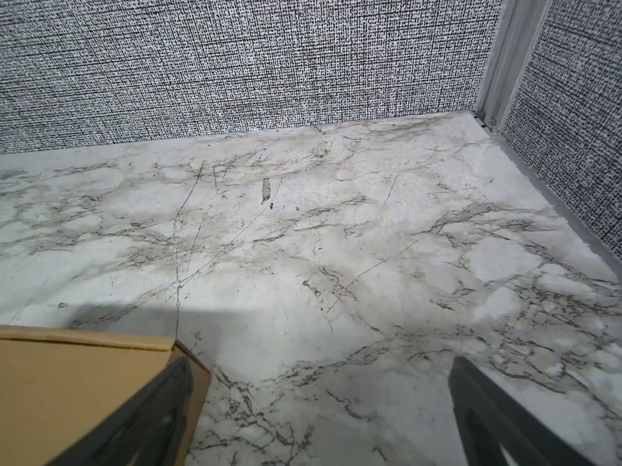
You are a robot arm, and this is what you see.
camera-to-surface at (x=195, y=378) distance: 6.4 in
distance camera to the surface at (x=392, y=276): 8.4 in
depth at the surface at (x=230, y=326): 8.0 in
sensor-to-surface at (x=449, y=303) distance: 7.6 in
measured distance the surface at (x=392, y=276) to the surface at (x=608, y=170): 10.0 in
